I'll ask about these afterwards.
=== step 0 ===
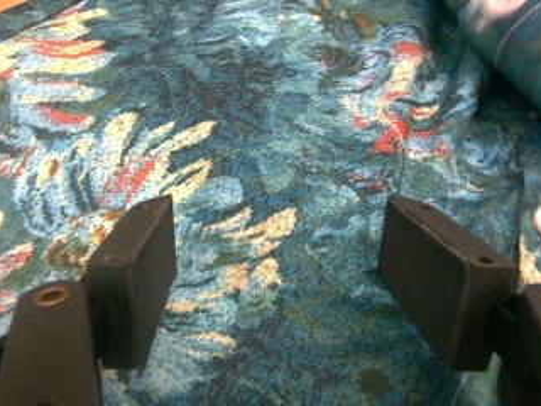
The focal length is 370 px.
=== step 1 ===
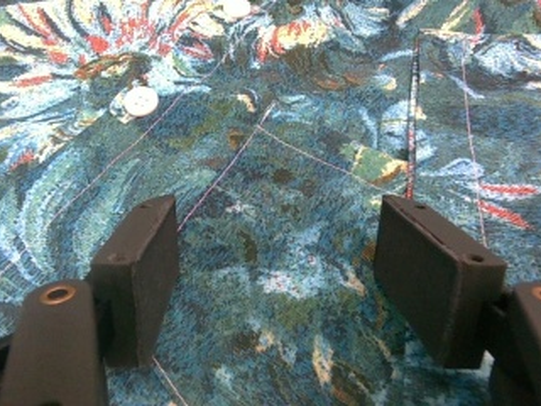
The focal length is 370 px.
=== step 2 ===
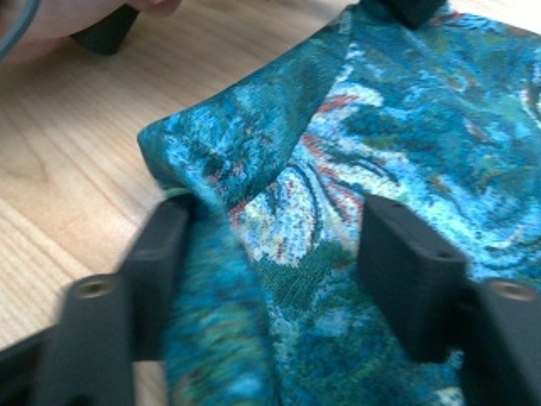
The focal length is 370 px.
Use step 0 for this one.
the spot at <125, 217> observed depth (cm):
8.3
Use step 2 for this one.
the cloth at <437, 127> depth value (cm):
12.4
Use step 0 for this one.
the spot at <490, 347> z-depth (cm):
7.0
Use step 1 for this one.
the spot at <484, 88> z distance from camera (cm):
15.2
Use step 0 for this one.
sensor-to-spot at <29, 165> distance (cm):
12.7
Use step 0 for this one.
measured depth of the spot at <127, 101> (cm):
14.3
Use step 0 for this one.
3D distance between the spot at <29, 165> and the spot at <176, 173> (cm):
5.4
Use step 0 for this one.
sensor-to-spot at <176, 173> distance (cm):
13.0
